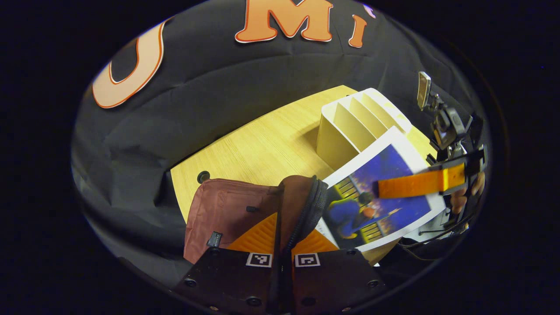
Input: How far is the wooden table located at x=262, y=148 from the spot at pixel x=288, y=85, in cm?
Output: It's about 30.4 cm.
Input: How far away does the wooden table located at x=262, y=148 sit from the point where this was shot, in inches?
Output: 19.3 in from the camera.
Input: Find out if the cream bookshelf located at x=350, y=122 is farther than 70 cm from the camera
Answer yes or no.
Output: no
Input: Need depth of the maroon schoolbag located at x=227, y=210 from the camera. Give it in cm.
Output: Roughly 29.9 cm.
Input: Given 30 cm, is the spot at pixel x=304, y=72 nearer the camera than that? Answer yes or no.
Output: no
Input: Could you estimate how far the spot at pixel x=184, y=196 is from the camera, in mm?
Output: Estimated at 383 mm.
